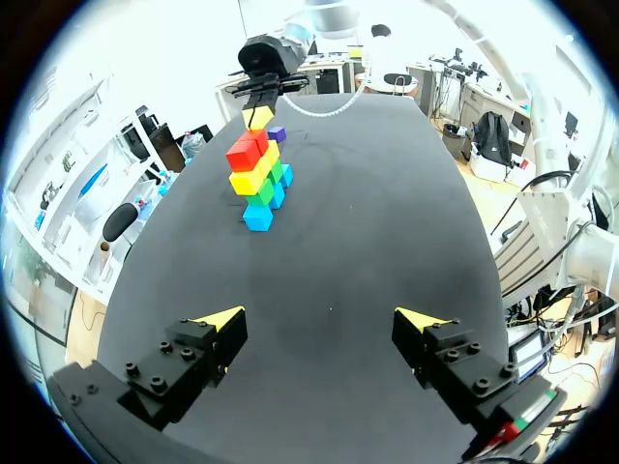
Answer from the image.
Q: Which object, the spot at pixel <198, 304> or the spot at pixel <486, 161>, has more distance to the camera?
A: the spot at pixel <486, 161>
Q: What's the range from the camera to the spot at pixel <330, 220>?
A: about 29.1cm
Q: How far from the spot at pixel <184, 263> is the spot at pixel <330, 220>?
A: about 24.3cm
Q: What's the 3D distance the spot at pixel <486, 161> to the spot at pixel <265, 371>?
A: about 198.2cm
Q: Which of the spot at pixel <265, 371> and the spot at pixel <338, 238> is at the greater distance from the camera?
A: the spot at pixel <338, 238>
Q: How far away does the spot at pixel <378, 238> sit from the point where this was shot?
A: about 26.4cm
